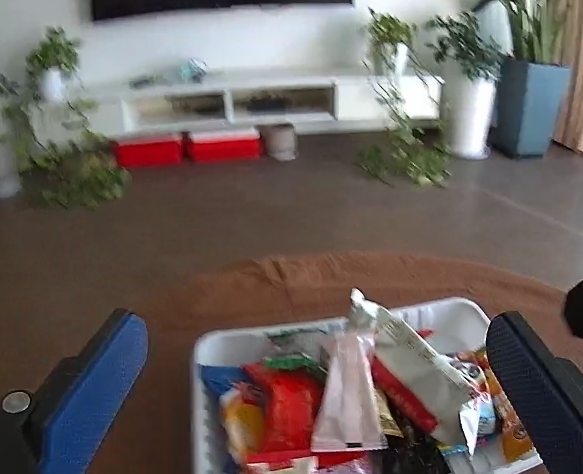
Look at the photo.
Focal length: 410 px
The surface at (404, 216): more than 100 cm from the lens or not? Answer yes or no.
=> yes
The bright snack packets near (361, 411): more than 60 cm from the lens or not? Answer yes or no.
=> no
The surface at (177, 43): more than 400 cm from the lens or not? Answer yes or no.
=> no
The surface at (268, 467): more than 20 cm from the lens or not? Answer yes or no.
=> yes
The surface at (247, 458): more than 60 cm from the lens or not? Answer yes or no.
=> no
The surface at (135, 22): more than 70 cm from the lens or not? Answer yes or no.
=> yes
